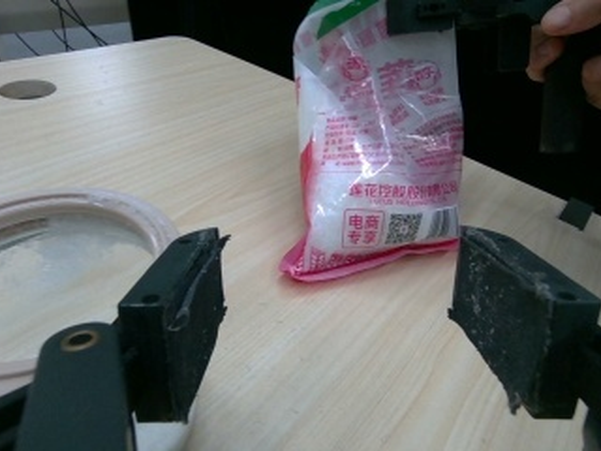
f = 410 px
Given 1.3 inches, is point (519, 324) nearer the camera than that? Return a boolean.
false
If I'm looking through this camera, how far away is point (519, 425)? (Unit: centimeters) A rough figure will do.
Somewhere near 20 centimeters.
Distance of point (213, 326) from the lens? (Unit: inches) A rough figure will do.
It's about 4 inches away.
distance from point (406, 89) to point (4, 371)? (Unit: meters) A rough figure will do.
~0.25 meters
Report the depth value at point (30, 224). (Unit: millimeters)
137 millimeters from the camera.
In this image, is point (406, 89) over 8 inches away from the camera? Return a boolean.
true
